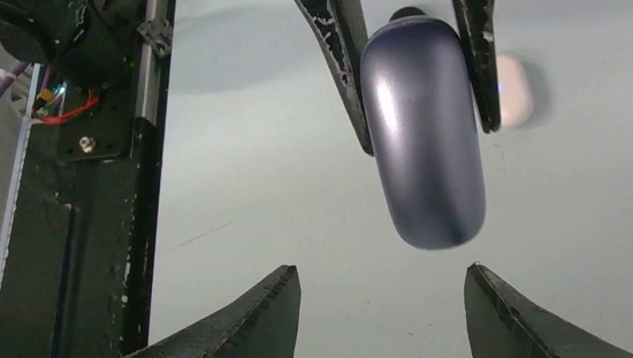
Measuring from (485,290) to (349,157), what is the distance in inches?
13.08

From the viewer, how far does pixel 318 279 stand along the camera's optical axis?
0.408 meters

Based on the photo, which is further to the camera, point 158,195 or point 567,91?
point 158,195

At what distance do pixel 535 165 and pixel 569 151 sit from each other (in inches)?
1.22

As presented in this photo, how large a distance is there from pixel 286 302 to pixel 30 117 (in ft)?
1.646

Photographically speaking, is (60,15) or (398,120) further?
(60,15)

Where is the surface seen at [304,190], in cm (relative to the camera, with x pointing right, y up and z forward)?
(-0.9, -1.1, 44.0)

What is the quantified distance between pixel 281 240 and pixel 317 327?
3.19 inches

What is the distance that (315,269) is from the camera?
0.411m

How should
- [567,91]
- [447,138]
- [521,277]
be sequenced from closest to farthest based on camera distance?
[447,138] < [521,277] < [567,91]

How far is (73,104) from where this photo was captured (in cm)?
51.8

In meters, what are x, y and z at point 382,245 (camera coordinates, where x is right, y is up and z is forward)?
(0.055, -0.055, 0.405)

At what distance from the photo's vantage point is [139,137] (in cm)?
49.7

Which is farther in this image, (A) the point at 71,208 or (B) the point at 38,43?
(A) the point at 71,208

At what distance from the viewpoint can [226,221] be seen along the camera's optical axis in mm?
447

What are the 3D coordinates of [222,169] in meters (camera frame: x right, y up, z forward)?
(-0.083, 0.007, 0.467)

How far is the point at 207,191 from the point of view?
46.3 centimetres

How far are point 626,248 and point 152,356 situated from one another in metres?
0.386

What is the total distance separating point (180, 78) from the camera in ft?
1.695

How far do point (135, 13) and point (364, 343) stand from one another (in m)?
0.401

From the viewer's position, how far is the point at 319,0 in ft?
0.401

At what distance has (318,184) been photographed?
43.9cm

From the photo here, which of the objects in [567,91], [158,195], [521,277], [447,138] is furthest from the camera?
[158,195]
